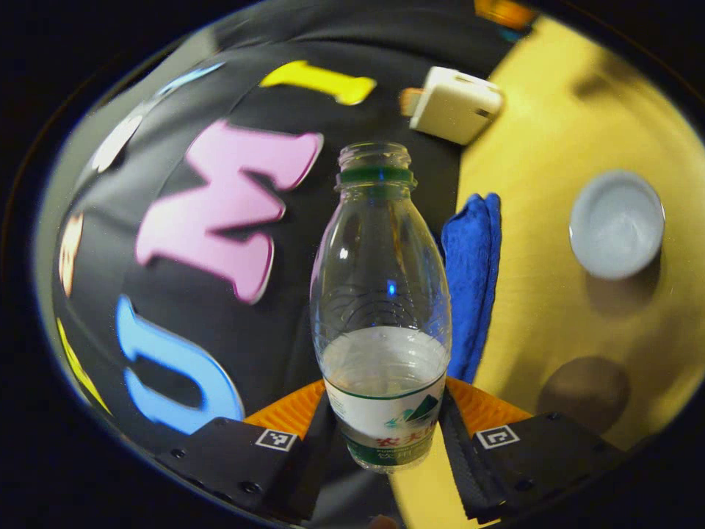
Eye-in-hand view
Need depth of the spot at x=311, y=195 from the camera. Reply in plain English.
In camera coordinates, the spot at x=311, y=195 has a depth of 15.8 inches.

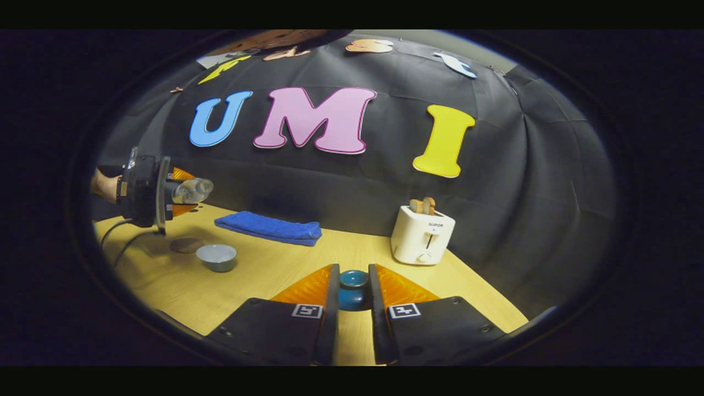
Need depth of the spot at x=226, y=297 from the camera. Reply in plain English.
In camera coordinates, the spot at x=226, y=297 has a depth of 7.2 inches.

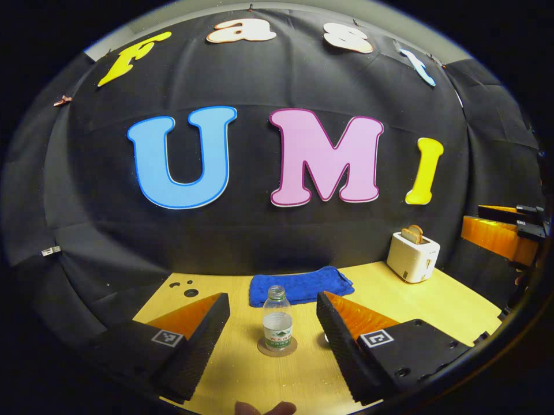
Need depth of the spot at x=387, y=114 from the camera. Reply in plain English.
In camera coordinates, the spot at x=387, y=114 has a depth of 18.1 inches.

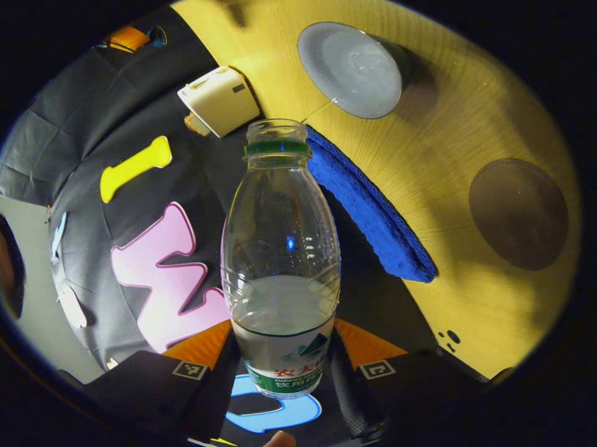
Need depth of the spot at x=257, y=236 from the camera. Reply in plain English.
In camera coordinates, the spot at x=257, y=236 has a depth of 3.1 inches.

